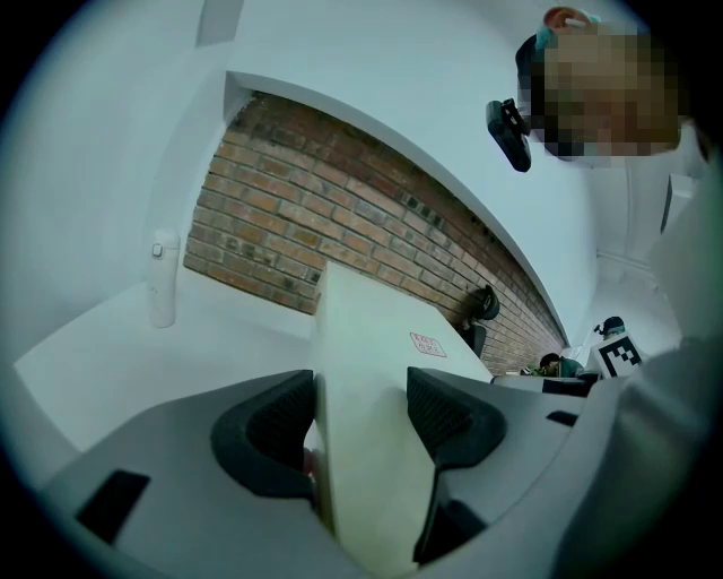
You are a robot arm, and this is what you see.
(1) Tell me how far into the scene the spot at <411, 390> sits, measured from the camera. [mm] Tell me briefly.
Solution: Around 89 mm.
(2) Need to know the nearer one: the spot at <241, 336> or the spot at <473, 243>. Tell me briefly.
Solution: Looks like the spot at <241, 336>.
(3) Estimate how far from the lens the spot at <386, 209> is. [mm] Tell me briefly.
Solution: 535 mm.
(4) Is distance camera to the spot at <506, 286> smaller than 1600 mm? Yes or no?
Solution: yes
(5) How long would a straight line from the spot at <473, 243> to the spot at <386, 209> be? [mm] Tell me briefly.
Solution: I'd say 446 mm.
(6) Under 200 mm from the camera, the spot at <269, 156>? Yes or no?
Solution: no
